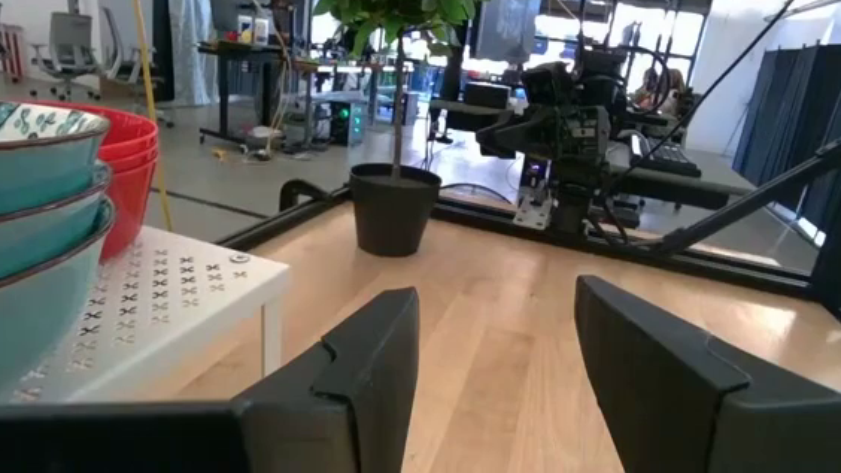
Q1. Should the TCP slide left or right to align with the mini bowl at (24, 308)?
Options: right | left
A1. left

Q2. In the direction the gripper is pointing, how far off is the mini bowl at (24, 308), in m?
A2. 0.008 m

